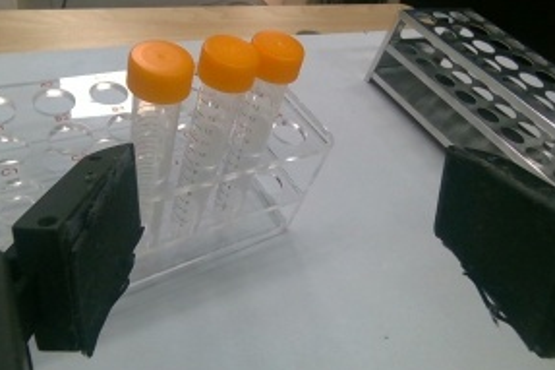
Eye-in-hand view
**Find the true width of the smooth matt orange cap seen at (229, 61).**
Around 2.0 centimetres across.

**How far does the camera sit from the smooth matt orange cap seen at (229, 61)?**
Estimated at 14.2 centimetres.

